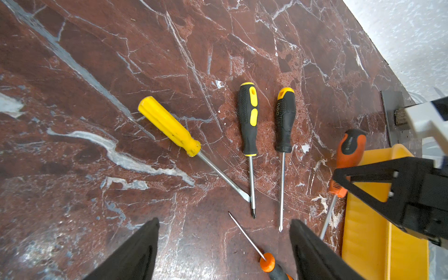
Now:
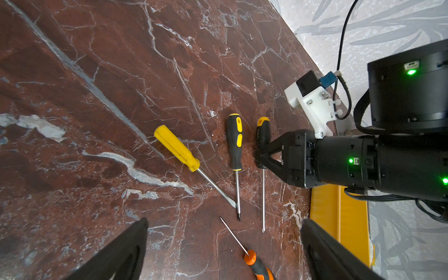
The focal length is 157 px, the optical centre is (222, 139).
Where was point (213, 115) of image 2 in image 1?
[220, 86]
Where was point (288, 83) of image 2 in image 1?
[321, 46]
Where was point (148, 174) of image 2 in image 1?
[134, 159]
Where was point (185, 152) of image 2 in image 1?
[180, 132]
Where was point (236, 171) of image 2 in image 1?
[249, 156]
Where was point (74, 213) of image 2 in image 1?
[39, 205]
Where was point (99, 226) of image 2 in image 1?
[72, 221]
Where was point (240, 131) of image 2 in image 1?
[254, 106]
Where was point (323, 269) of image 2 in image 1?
on the gripper
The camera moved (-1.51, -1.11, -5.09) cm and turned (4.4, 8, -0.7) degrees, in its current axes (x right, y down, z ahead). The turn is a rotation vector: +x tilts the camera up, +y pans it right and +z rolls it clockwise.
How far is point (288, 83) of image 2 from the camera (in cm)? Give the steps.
In image 1: (321, 46)
Lens distortion: small, but non-square pixels can throw off triangulation
Depth ≈ 39.7 cm
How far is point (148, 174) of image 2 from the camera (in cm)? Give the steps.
In image 1: (134, 159)
Lens distortion: small
With the camera's turn undone = (134, 159) rotated by (-4.4, -8, 0.7) degrees = (101, 173)
Shift in x = 101 − 148 = -47 px
Pixels from centre = 101 − 222 = -121 px
Depth = (focal length × move right − pixels from centre × move ahead) / shift = (157 × (-1.51) − (-121) × (-5.09)) / (-47) = (-237.07 − 615.89) / (-47) = -852.96 / (-47) = 18.1 cm
